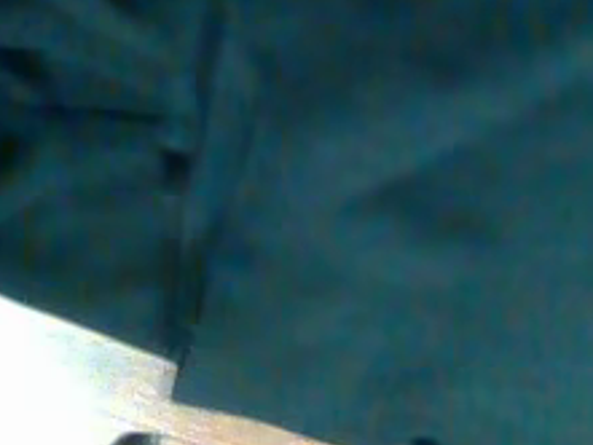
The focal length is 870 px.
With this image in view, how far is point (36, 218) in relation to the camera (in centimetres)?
29.2

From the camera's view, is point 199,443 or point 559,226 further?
point 199,443

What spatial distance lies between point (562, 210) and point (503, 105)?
35mm

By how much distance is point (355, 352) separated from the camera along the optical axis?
0.926ft

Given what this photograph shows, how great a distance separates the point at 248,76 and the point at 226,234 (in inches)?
2.01

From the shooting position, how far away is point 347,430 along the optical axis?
29.7 centimetres

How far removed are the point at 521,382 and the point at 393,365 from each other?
40mm

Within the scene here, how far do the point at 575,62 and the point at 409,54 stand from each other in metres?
0.044

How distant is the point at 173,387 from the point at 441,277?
110 mm

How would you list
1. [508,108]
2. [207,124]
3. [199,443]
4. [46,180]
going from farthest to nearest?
[199,443] → [46,180] → [207,124] → [508,108]

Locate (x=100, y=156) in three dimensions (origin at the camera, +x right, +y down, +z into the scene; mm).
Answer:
(-63, -21, 278)

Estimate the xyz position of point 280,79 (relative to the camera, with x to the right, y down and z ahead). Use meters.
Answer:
(-0.005, -0.042, 0.253)

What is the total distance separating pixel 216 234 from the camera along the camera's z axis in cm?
27.5

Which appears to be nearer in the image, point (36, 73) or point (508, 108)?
point (508, 108)

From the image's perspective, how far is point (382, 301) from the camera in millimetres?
273

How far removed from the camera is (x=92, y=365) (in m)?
0.325

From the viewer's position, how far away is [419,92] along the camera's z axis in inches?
9.47

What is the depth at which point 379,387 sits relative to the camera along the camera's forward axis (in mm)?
286

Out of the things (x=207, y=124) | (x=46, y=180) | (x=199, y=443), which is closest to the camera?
(x=207, y=124)

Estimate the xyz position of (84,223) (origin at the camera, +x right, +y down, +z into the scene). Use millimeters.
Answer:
(-71, 0, 290)

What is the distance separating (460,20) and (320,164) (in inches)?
2.26

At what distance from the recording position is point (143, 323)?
29.8 cm

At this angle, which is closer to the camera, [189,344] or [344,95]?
[344,95]
